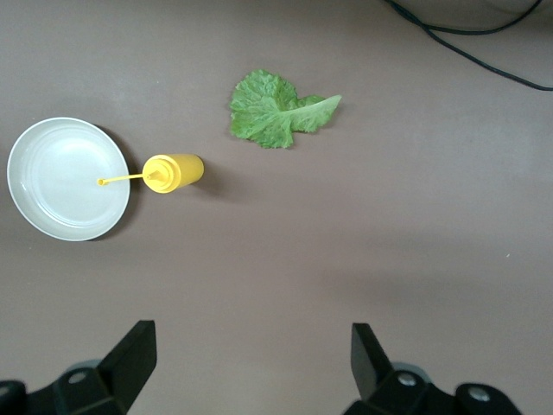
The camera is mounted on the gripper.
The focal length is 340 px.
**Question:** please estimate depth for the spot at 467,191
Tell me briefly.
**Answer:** Depth: 0.550 m.

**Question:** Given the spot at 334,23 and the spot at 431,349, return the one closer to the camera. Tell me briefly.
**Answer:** The spot at 334,23.

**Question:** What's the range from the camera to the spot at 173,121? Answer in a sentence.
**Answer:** The camera is 0.541 m from the spot at 173,121.

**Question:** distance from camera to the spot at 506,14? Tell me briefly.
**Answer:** Depth: 0.505 m.

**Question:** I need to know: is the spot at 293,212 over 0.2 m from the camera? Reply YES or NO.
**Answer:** YES

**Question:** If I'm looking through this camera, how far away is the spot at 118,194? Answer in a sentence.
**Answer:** I'd say 0.550 m.

